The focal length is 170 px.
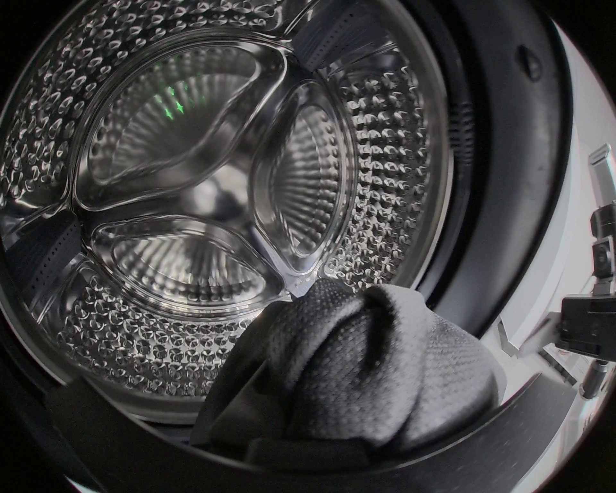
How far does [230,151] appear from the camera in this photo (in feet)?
0.634

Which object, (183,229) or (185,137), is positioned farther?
(183,229)

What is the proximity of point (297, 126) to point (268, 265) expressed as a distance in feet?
0.846

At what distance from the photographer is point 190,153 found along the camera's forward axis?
173 millimetres

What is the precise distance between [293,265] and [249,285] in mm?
100

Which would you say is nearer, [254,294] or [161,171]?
[161,171]

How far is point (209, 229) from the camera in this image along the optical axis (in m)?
0.237

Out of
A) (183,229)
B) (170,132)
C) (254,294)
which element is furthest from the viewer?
(254,294)

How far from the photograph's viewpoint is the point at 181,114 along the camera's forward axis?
0.493 ft

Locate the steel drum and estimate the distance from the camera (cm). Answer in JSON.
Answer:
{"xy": [193, 193], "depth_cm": 20.0}

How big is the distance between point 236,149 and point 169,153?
0.306ft

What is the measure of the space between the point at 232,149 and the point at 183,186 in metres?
0.085

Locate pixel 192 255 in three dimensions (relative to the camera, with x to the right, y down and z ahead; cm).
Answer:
(-19.2, 1.6, 24.1)

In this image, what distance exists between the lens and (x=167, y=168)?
169 millimetres

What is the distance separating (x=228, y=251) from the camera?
10.56 inches

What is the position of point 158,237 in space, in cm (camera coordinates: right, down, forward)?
(-23.6, -1.4, 20.7)

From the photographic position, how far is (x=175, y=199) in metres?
0.192

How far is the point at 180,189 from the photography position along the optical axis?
0.188 meters
